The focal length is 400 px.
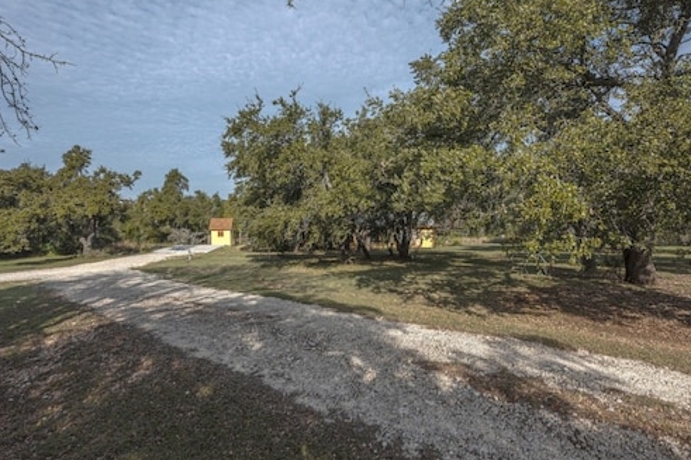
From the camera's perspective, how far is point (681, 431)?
424 centimetres

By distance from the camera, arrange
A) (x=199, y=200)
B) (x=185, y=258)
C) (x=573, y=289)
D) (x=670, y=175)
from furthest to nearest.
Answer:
(x=199, y=200), (x=185, y=258), (x=573, y=289), (x=670, y=175)

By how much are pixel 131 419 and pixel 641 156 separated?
7977 mm

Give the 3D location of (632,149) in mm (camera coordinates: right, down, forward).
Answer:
(4676, -1330, 6873)

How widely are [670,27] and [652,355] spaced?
8915mm

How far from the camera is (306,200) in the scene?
19306 millimetres

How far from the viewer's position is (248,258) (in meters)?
27.8

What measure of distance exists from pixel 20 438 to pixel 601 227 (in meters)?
8.44

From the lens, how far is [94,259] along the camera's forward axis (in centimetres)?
2841

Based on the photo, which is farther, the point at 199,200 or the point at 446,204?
the point at 199,200

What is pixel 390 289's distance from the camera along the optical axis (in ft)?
43.6

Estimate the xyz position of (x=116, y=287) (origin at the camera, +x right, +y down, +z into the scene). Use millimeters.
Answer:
(-8111, 2023, 13696)

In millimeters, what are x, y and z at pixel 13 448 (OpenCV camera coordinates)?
(-3218, 2107, 3746)

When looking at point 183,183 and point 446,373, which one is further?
point 183,183

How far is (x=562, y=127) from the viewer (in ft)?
27.5

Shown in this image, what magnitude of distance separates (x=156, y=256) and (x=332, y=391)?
28.0m

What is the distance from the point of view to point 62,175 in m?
31.8

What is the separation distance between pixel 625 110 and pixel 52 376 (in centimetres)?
1057

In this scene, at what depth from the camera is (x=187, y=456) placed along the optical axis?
357cm

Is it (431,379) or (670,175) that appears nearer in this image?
(431,379)

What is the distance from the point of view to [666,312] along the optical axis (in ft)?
31.9

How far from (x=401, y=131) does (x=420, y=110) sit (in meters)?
2.00

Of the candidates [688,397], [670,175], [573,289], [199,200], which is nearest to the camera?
[688,397]
